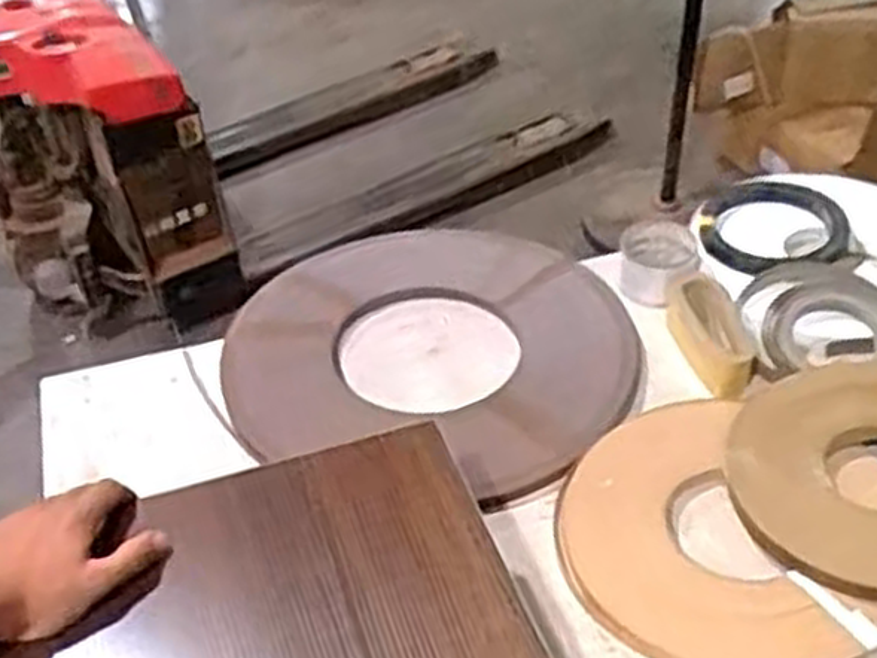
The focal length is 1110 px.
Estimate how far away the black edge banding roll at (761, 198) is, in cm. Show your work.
Edge pixels: (699, 238), (845, 213)
Real size ≈ 16.5 cm
Size in pixels = √((845 − 699)² + (238 − 213)²) = 148 px
Distance from the camera = focal length × real size / size in pixels = 1110 × 16.5 / 148 = 123.8 cm
